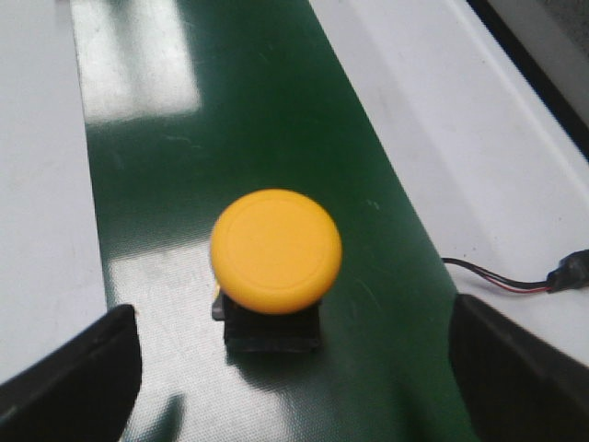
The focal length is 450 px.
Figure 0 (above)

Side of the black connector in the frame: right.
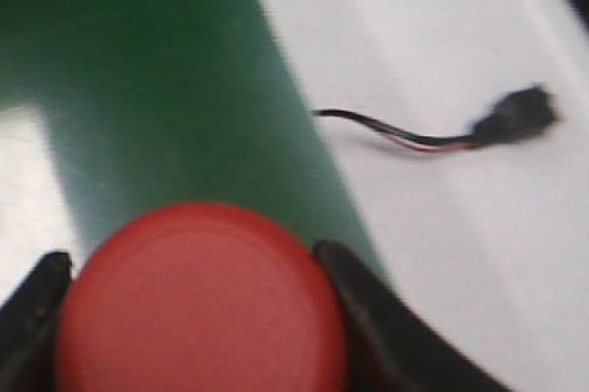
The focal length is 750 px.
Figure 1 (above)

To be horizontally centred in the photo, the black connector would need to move left.
